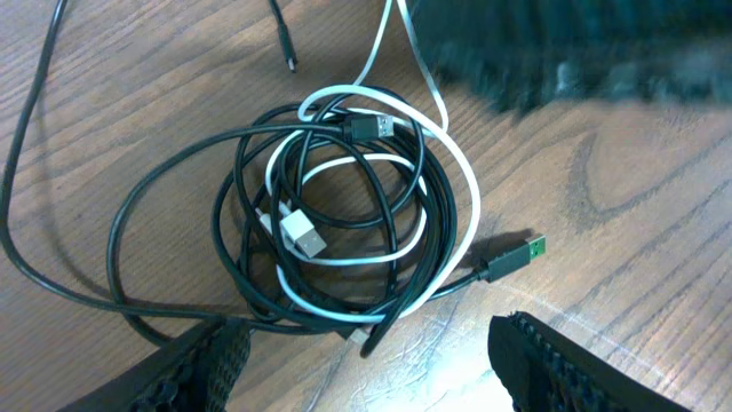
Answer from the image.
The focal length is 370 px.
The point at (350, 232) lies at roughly 21.6 cm from the camera.
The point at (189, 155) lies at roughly 23.1 cm from the camera.
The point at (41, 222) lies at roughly 22.4 cm from the camera.
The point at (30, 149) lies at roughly 23.6 cm from the camera.
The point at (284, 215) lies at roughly 21.0 cm from the camera.
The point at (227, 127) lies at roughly 23.5 cm from the camera.
